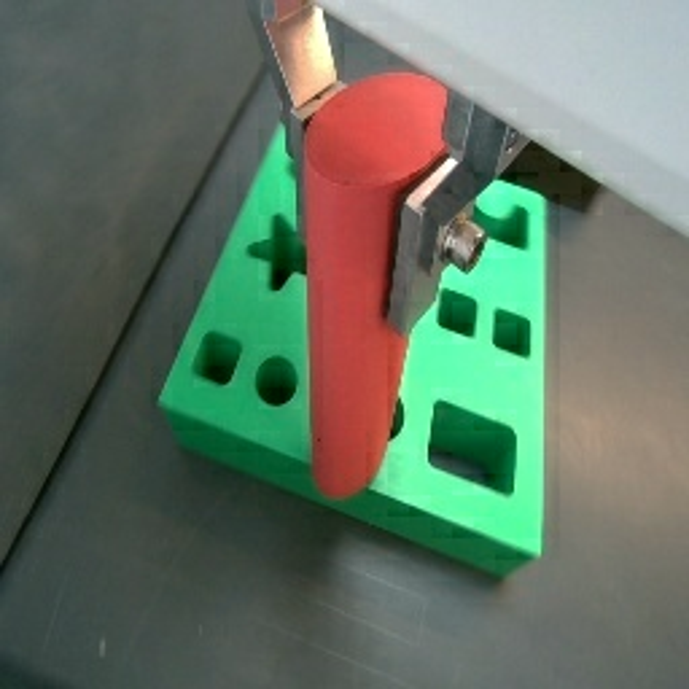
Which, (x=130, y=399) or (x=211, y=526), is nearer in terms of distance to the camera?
(x=211, y=526)

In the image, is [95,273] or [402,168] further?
[95,273]

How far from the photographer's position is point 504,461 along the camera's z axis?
0.273 m

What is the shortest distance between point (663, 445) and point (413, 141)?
32.3 centimetres

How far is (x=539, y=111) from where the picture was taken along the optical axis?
2.79 inches

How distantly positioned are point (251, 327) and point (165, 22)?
0.823ft

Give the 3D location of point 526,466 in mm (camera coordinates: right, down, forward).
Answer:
(115, 54, 254)

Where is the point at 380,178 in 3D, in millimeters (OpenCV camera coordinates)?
(12, -34, 114)

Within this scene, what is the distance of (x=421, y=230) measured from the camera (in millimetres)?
115

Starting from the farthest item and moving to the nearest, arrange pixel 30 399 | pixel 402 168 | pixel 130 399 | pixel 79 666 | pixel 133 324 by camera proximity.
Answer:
pixel 133 324 → pixel 130 399 → pixel 30 399 → pixel 79 666 → pixel 402 168

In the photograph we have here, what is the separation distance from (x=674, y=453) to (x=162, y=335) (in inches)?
15.85

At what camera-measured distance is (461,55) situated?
74 mm

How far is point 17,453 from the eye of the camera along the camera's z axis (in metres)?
0.260

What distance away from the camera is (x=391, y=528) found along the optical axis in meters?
0.274

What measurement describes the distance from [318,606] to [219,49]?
0.400 m

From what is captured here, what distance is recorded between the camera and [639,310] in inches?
14.89

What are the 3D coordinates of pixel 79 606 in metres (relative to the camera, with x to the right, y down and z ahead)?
(-0.153, 0.116, 0.249)

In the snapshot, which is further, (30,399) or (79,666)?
(30,399)

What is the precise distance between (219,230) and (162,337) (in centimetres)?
9.4

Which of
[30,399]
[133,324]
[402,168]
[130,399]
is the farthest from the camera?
[133,324]

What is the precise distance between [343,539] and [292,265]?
166 mm

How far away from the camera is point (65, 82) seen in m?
0.303

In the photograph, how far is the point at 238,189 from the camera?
400 mm
